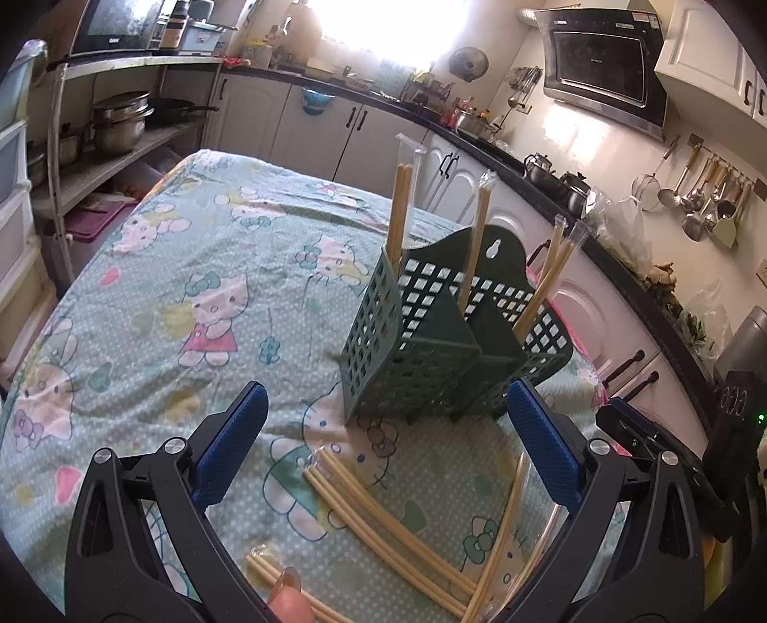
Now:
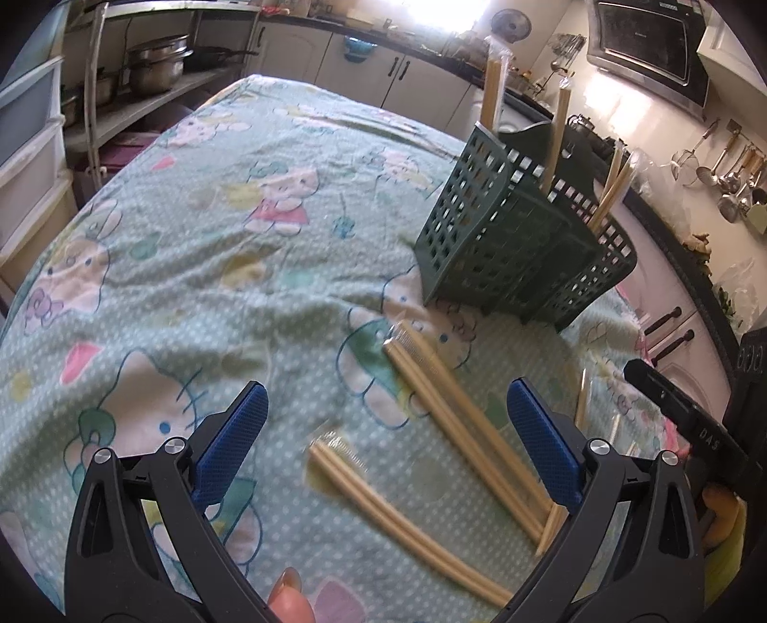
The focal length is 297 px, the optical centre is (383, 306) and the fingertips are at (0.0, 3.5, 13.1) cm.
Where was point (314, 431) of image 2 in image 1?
[249, 544]
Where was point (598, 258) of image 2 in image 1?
[523, 364]
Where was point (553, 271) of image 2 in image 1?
[476, 381]
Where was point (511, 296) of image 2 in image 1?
[437, 402]
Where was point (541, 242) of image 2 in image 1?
[453, 367]
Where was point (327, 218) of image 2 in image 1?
[254, 342]
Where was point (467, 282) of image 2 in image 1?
[384, 403]
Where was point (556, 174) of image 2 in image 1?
[480, 277]
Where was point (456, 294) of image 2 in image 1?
[375, 412]
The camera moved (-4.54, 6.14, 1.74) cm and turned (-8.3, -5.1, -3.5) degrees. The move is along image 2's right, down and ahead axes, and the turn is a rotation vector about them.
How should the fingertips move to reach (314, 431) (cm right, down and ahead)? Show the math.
Match in image 1: (249, 544)
Lens distortion: too large to triangulate
Depth by eye ≈ 13.4 cm
Right of the camera ≈ -3.4 cm
Down from the camera ≈ 6.2 cm
Offset = (right, down, depth) - fingertips = (-3.4, 6.2, 13.4) - (0.0, 3.5, 13.1) = (-3.4, 2.7, 0.3) cm
If I closed now, would that point be between the fingertips? no
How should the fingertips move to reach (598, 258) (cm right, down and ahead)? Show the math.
Match in image 1: (523, 364)
Lens distortion: too large to triangulate
Depth by eye ≈ 19.1 cm
Right of the camera ≈ 17.4 cm
Down from the camera ≈ -3.9 cm
Offset = (right, down, depth) - fingertips = (17.4, -3.9, 19.1) - (0.0, 3.5, 13.1) = (17.4, -7.4, 6.0) cm
If I closed now, would that point be between the fingertips? no
